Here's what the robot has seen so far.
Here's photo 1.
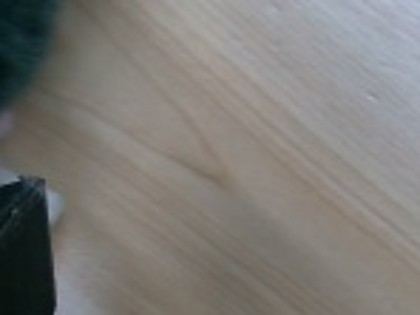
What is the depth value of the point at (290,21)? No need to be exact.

147 mm

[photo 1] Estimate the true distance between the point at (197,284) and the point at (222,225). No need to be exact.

16 mm

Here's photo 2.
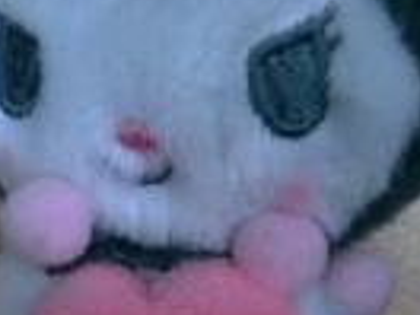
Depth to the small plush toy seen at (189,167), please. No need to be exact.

75 mm

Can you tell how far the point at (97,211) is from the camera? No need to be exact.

77 mm

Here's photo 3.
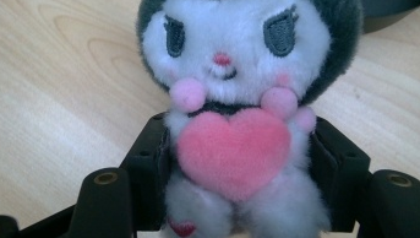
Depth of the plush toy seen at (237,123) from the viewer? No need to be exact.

63 mm

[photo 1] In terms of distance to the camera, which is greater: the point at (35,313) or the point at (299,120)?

the point at (299,120)

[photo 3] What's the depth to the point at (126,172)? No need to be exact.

70 mm

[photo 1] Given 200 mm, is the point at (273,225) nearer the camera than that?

yep

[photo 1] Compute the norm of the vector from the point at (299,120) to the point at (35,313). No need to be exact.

80 mm

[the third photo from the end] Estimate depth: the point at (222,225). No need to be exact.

147 mm

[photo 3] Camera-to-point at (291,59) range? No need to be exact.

61 mm

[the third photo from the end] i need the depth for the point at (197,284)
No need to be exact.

147 mm

